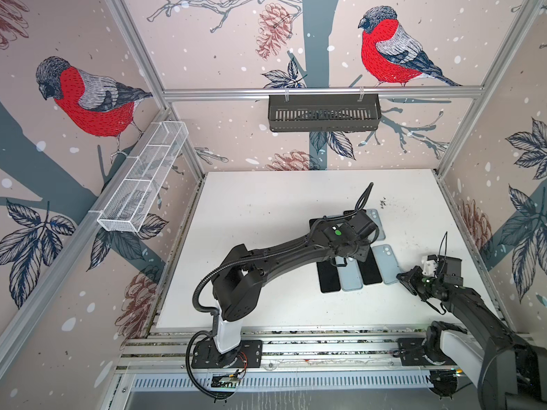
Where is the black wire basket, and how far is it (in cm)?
(326, 114), 109.1 cm
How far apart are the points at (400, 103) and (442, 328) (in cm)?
81.7
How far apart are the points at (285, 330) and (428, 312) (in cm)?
47.1
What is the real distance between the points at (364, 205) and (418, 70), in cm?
62.1
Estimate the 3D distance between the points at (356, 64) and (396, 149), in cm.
46.0
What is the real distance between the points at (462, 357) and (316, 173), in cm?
90.6
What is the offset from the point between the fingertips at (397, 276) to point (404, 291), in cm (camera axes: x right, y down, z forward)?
1.1, 4.0, -3.5
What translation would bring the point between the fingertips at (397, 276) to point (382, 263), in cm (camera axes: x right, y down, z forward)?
-3.4, -3.1, 6.2
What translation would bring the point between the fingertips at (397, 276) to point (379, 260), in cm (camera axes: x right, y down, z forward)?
-4.4, -4.2, 6.5
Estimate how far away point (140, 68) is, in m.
0.870
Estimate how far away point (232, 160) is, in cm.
124.5
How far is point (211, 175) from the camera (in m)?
1.248
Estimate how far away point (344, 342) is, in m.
0.776
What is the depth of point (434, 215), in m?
1.092
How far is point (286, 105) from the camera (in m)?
0.962
